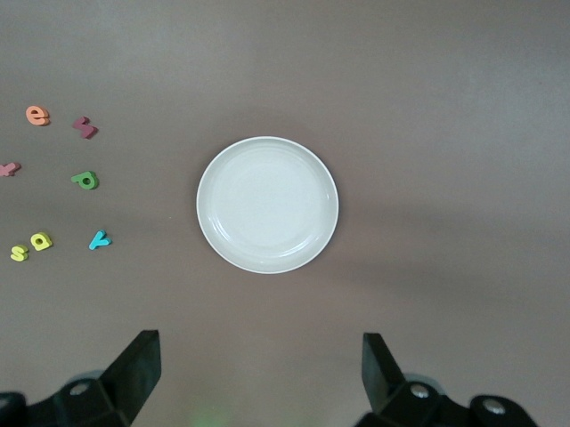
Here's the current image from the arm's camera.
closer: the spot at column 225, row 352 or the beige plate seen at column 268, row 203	beige plate seen at column 268, row 203
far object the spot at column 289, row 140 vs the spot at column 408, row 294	spot at column 408, row 294
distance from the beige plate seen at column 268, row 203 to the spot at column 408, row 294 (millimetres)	260
